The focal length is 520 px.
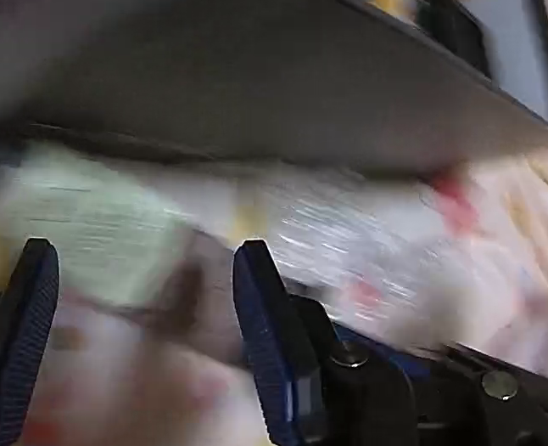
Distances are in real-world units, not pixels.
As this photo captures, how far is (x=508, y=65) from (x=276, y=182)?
0.727 feet

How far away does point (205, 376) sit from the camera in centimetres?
18.6

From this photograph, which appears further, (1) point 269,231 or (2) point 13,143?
(1) point 269,231

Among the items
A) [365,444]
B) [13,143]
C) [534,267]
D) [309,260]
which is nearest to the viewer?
[365,444]

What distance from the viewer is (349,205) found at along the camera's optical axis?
248mm

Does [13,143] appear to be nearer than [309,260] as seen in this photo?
Yes

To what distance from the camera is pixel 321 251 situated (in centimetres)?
23.4

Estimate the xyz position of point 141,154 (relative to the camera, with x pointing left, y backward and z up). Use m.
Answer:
(0.042, -0.163, 0.022)

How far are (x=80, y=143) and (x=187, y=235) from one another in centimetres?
4.9

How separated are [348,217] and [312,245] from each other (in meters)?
0.029

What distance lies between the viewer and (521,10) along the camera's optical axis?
318 mm

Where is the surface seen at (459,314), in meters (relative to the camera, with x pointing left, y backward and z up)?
(-0.125, -0.331, -0.063)

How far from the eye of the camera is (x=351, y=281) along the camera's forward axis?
0.825 ft

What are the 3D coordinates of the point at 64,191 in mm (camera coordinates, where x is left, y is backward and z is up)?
(62, -146, 8)

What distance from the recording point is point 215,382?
189mm

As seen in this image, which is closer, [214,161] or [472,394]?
[472,394]

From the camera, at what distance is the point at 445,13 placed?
0.908 feet

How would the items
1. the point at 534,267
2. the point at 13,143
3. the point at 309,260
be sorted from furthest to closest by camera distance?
the point at 534,267 > the point at 309,260 > the point at 13,143

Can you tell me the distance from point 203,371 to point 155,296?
0.121 feet

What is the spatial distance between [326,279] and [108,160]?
0.393ft

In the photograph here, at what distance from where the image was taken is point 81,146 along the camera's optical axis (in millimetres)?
148

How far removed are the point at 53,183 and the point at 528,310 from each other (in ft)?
1.230

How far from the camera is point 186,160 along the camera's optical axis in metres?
0.177
